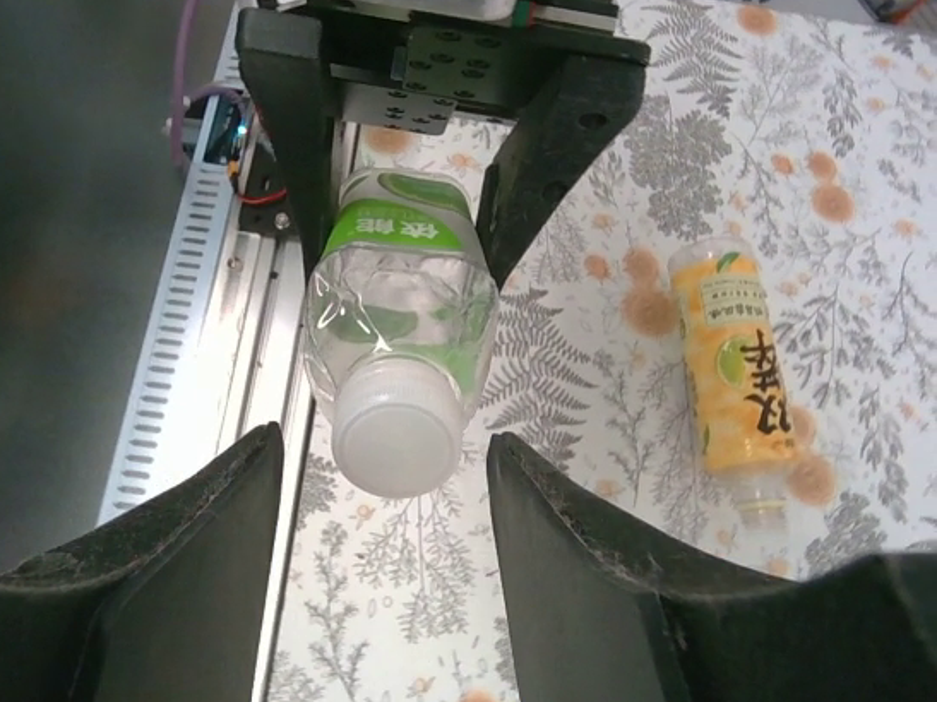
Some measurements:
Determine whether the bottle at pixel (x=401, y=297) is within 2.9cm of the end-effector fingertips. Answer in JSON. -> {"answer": false}
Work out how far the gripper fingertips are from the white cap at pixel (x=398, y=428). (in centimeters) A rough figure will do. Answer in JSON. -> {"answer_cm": 1}
